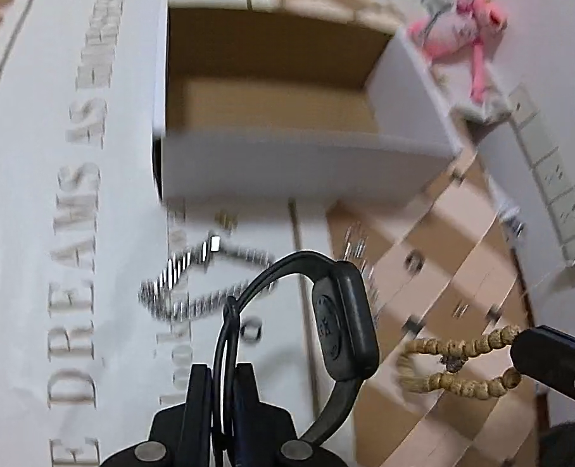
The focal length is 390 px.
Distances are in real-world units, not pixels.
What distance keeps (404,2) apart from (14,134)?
99.8cm

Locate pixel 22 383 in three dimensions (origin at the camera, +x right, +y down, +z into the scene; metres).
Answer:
(-0.143, 0.081, 0.165)

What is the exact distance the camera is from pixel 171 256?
0.723 feet

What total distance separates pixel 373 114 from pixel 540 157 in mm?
644

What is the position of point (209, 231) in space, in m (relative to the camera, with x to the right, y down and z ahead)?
(-0.047, -0.001, 0.234)

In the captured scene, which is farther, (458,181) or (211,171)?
(458,181)

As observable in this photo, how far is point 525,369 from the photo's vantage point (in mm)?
137

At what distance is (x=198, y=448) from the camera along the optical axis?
7.6 centimetres

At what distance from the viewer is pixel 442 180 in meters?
0.31

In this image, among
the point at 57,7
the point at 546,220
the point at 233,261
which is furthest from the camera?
the point at 546,220

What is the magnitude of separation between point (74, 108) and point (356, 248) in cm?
22.4

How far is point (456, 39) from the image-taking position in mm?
769

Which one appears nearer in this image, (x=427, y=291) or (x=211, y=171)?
(x=211, y=171)

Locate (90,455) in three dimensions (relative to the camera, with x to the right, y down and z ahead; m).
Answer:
(-0.101, 0.118, 0.162)

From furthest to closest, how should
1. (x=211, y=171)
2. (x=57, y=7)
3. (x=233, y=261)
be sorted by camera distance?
1. (x=57, y=7)
2. (x=233, y=261)
3. (x=211, y=171)

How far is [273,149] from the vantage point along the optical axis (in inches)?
7.75

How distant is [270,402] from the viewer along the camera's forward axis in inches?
8.01

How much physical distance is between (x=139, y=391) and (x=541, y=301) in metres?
0.88

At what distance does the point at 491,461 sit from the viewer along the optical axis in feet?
0.74

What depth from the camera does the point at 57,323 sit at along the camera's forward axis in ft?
0.61

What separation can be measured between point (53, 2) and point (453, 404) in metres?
0.49

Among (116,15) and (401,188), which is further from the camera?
(116,15)

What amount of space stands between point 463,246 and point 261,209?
0.17 m
